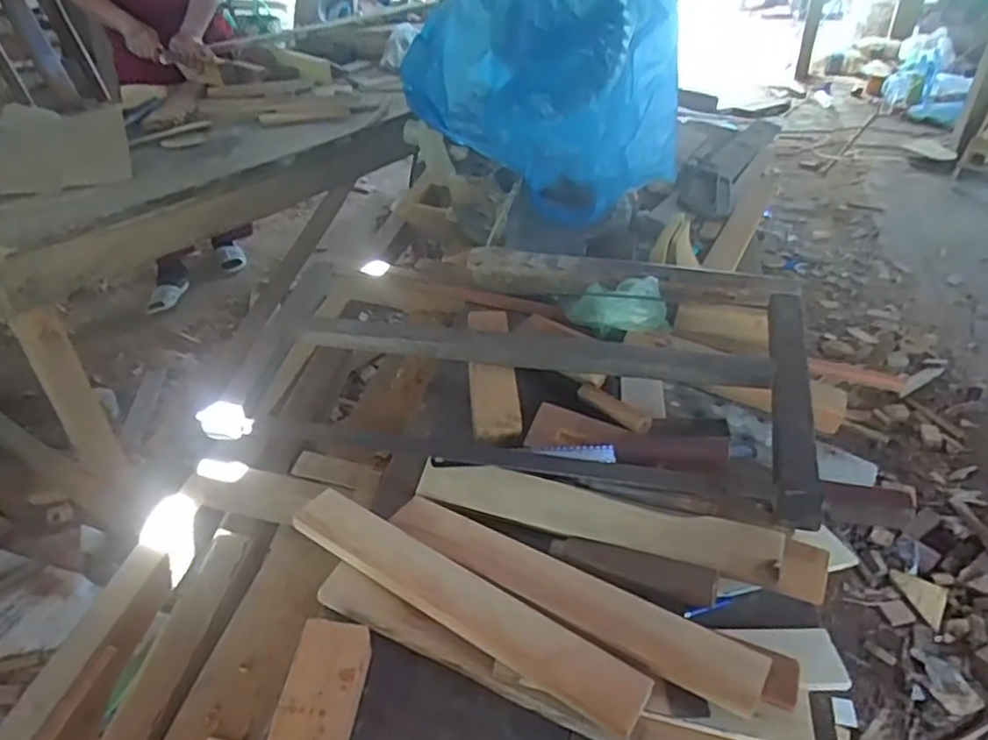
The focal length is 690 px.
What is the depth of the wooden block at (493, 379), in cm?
75.9
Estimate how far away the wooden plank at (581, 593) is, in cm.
56.0
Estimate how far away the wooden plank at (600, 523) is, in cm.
61.0
